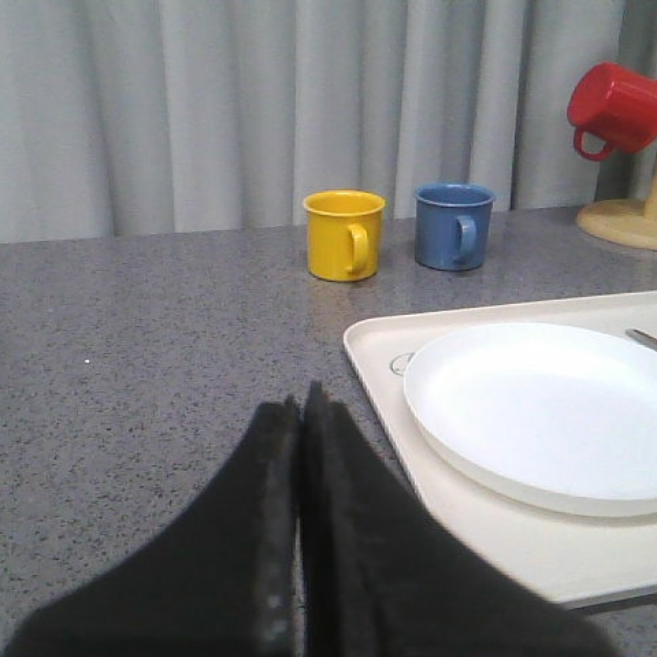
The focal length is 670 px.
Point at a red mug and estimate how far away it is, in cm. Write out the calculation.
Position in the image: (619, 106)
Edge pixels: (601, 159), (632, 71)
Apparent size = √((632 - 601)² + (159 - 71)²) = 93 px
Actual size ≈ 9.3 cm
Distance = focal length × actual size / apparent size = 670 × 9.3 / 93 = 67.0 cm
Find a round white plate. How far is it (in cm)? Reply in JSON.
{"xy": [567, 418], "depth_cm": 42.0}
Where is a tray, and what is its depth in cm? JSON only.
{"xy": [579, 560], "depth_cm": 31.7}
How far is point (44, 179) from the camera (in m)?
0.725
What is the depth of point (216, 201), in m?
0.772
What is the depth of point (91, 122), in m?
0.714
